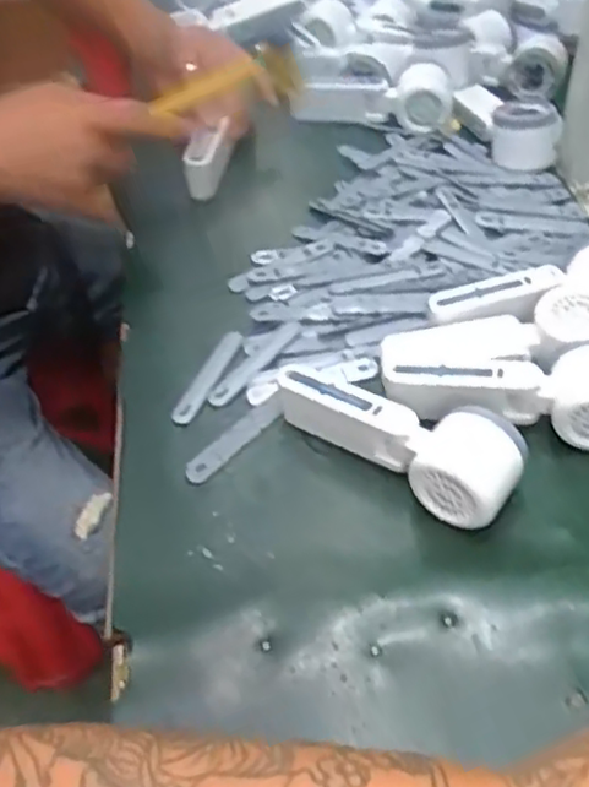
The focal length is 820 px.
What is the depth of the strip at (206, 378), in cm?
58.2
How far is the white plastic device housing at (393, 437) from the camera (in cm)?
52.0
